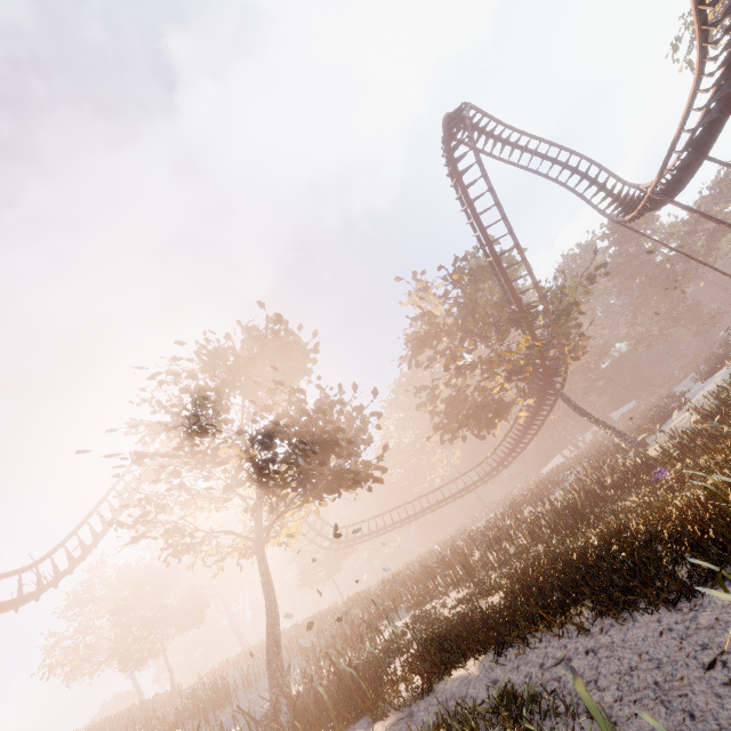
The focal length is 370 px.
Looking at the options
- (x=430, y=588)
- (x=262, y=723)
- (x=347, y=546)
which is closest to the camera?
(x=262, y=723)

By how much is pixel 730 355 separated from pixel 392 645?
4390 cm

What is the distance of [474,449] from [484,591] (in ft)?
190

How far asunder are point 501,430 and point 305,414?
6907 centimetres

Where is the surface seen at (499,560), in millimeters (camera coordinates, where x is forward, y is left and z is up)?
(16844, -6185, -8975)

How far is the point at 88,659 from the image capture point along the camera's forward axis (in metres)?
40.4

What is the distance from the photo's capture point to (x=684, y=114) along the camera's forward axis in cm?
1330

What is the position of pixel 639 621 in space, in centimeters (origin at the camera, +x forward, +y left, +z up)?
(517, -387, -363)

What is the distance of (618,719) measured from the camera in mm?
3693

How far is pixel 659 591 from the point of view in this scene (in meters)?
5.05

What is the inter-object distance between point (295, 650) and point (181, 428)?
56.0 ft

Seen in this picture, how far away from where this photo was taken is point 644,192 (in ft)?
74.2

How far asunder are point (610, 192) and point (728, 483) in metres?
25.4

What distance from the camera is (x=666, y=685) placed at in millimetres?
3705

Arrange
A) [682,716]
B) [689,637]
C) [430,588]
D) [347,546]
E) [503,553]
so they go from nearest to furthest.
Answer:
[682,716]
[689,637]
[503,553]
[430,588]
[347,546]

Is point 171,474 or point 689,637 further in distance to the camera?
point 171,474

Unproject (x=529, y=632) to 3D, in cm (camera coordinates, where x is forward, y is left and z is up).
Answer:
(730, -327, -532)

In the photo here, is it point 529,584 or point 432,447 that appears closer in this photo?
point 529,584

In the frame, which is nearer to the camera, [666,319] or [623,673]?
[623,673]

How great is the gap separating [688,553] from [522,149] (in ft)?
104

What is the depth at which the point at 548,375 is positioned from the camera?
1005 inches

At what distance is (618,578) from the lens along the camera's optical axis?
20.6 feet

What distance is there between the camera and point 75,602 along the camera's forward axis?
4359cm
